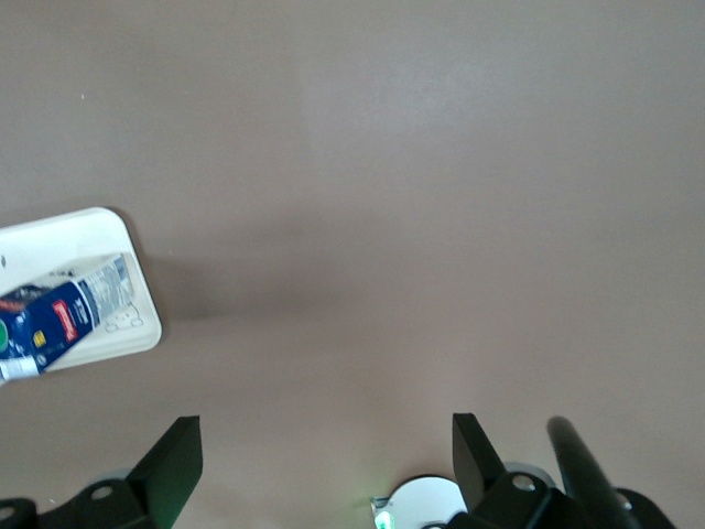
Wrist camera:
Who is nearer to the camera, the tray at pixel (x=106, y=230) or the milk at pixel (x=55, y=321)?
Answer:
The milk
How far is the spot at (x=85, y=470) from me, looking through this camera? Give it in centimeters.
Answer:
~71.3 centimeters
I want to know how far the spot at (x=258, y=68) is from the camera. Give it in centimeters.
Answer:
~55.5 centimeters
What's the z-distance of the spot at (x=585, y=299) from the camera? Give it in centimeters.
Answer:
~64.7 centimeters
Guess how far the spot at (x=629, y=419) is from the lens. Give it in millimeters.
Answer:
~706 millimeters
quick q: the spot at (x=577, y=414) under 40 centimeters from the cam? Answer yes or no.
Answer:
No
